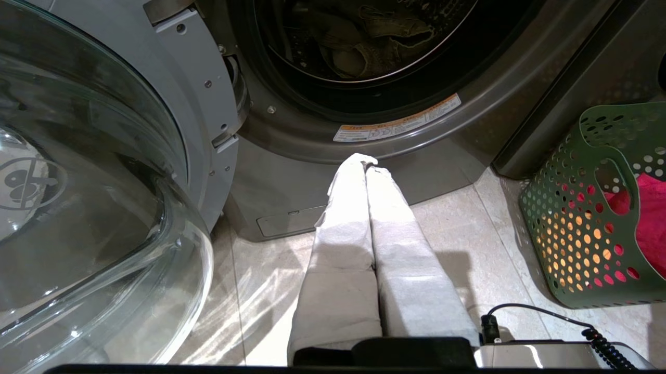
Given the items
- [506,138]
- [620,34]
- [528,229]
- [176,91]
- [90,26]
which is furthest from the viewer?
[528,229]

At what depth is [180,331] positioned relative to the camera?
1.266 ft

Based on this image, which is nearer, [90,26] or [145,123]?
[90,26]

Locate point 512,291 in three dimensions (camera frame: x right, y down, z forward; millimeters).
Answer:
(421, 232, 792)

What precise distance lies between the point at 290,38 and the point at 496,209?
681 mm

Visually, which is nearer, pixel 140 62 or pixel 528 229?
pixel 140 62

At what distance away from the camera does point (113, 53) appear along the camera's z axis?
261 millimetres

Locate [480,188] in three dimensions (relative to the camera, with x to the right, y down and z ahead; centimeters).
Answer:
(40.3, -1.2, 92.2)

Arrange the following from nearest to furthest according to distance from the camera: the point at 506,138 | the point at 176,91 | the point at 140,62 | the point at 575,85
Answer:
1. the point at 140,62
2. the point at 176,91
3. the point at 575,85
4. the point at 506,138

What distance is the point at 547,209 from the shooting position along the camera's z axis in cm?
77.6

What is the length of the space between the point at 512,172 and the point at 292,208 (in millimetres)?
602

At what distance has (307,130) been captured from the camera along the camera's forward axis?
56.2 centimetres

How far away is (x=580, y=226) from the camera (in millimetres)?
672

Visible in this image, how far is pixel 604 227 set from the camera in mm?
610

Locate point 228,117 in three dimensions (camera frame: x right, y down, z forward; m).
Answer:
(-0.122, -0.088, 0.391)

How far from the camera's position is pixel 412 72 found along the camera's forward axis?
622mm

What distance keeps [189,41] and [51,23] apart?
0.103 metres

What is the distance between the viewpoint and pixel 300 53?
0.773 meters

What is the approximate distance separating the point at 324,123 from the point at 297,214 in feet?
0.848

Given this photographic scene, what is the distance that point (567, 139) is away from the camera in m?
0.715

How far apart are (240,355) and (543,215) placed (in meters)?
0.755

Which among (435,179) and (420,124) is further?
(435,179)

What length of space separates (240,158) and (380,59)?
14.35 inches
